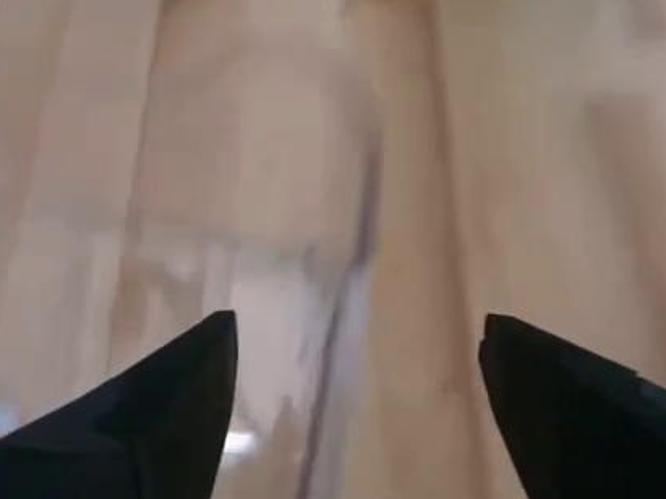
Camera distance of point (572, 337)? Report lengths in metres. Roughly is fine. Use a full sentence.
Seen from the camera, point (572, 337) lies at a depth of 0.21 metres.

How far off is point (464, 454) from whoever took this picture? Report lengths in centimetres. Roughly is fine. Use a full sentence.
The estimated depth of point (464, 454) from the camera is 19 centimetres.

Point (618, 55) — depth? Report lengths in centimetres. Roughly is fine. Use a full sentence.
From where the picture was taken, point (618, 55) is about 26 centimetres away.

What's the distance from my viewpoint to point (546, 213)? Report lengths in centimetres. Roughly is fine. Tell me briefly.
Point (546, 213) appears at a camera distance of 23 centimetres.

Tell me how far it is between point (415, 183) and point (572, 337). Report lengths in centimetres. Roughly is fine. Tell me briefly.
distance from point (415, 183) to point (572, 337) is roughly 9 centimetres

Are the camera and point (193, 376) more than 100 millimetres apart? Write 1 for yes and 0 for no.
0

